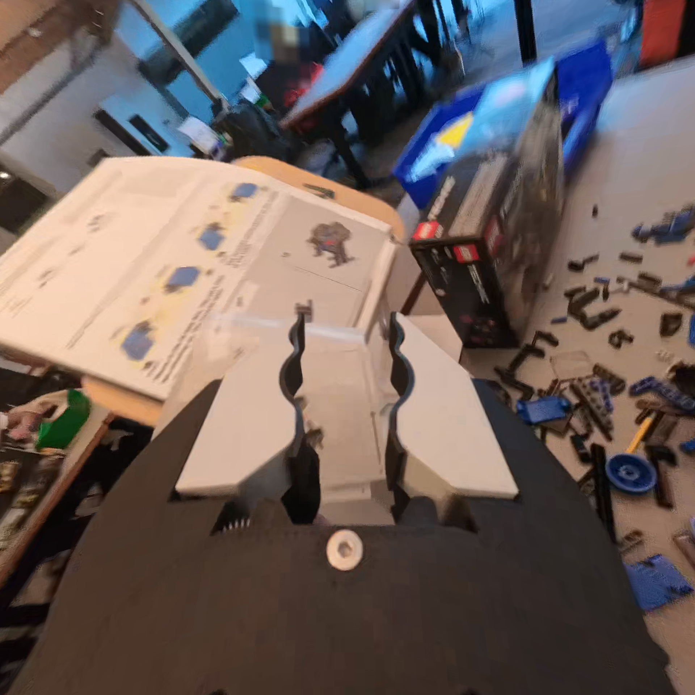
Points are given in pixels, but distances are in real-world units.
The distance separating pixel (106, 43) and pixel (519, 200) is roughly 7.796 metres.
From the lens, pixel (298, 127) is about 2.601 metres away.
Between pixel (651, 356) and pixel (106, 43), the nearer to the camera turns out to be pixel (651, 356).
